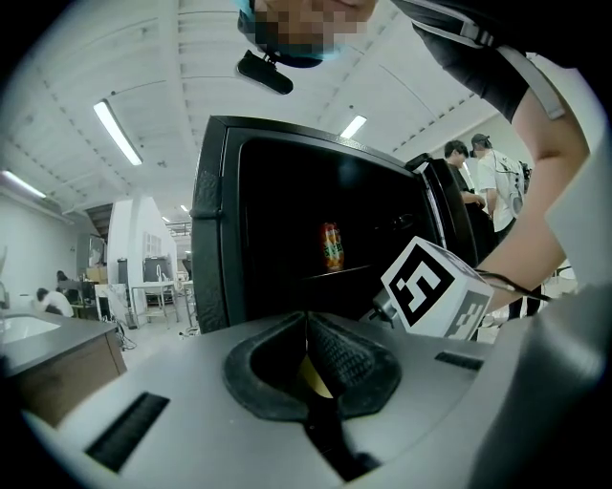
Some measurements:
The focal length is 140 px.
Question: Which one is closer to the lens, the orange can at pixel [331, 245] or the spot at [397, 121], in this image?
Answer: the orange can at pixel [331, 245]

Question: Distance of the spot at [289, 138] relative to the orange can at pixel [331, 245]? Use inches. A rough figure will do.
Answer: approximately 12 inches

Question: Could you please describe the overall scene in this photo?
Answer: A dark gripper is in the foreground, facing an open black cabinet-like box with a colourful item inside, and a white cube with a black-and-white marker is nearby. A person with a blurred face leans in from above, with an arm reaching down on the right. Behind them is a bright white room with ceiling lights, tables and a few other people.

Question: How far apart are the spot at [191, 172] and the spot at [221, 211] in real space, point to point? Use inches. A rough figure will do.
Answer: approximately 164 inches

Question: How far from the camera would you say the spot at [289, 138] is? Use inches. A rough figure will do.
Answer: approximately 6 inches

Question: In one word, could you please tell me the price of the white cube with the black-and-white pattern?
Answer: Unknown

